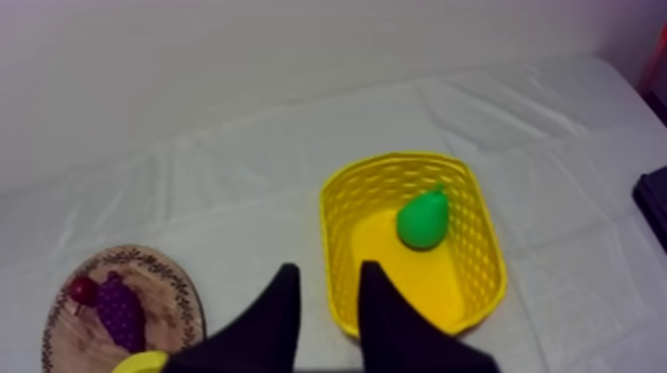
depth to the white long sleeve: not found
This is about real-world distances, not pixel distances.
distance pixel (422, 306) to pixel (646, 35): 859 millimeters
